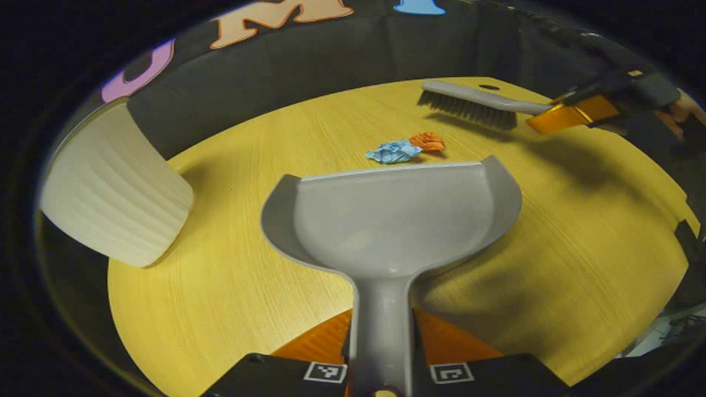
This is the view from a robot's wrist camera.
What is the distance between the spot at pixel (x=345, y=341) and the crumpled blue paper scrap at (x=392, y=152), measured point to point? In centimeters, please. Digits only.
23
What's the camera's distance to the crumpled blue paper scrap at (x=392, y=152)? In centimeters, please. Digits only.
27
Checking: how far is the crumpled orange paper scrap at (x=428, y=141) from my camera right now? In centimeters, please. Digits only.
27
